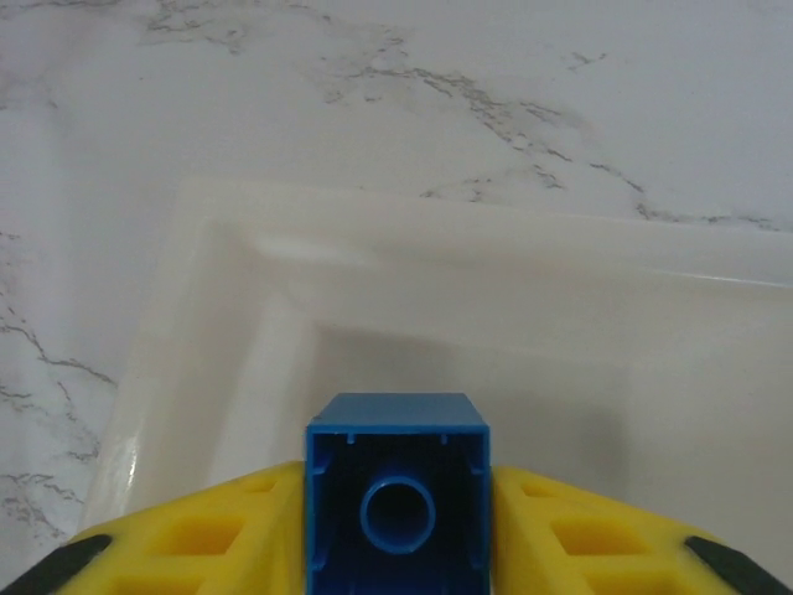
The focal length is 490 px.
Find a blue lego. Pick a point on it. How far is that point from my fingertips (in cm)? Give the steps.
Where the fingertips would meet: at (399, 489), depth ≈ 9.3 cm
Blue lego: at (398, 464), depth ≈ 8.7 cm
Forward = object depth - fingertip depth = 8.7 - 9.3 = -0.6 cm
Right of the fingertips ≈ 0.0 cm
Down from the fingertips ≈ -0.7 cm
Straight-line distance = sqrt(forward^2 + right^2 + down^2) = sqrt((-0.6)^2 + 0.0^2 + (-0.7)^2) = 0.9 cm
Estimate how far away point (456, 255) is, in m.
0.163
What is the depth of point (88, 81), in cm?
19.8
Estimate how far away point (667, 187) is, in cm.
16.5
